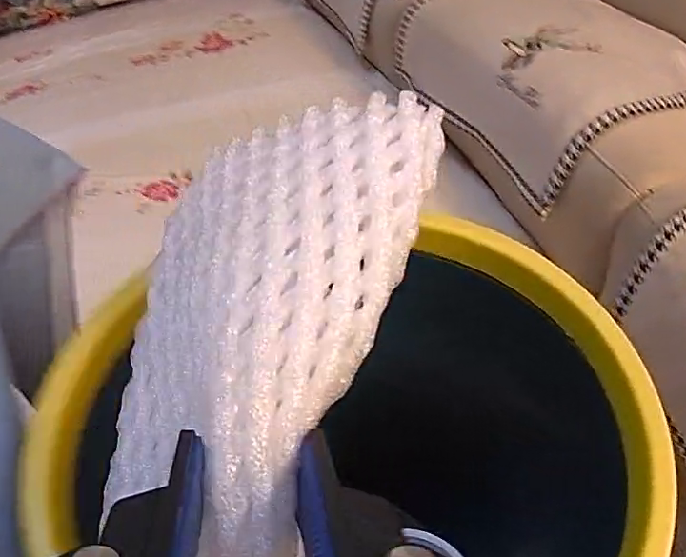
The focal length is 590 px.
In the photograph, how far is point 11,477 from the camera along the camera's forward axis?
6.63 inches

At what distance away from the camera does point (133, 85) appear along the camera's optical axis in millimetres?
1424

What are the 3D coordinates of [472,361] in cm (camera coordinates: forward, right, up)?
(27.9, 6.3, -3.9)

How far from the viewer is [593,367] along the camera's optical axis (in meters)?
0.222

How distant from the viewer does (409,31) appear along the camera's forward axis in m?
1.154

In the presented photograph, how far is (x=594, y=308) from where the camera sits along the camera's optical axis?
22.9 cm

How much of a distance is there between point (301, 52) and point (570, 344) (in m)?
1.468

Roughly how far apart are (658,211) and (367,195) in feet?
2.169

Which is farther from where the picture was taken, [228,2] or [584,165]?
[228,2]

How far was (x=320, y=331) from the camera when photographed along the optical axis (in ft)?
0.415

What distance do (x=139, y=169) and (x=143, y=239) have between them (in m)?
0.231

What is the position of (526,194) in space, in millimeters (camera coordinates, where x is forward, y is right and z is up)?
(871, 286, 129)

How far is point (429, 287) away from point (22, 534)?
0.201 metres

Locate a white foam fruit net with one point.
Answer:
(291, 274)

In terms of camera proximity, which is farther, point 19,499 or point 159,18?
point 159,18

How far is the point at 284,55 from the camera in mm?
1518

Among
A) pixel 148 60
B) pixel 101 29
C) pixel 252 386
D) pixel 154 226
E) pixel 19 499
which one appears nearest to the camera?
pixel 252 386

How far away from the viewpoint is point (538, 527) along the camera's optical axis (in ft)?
0.779

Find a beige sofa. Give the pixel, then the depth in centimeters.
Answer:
[586, 84], 80.1 centimeters
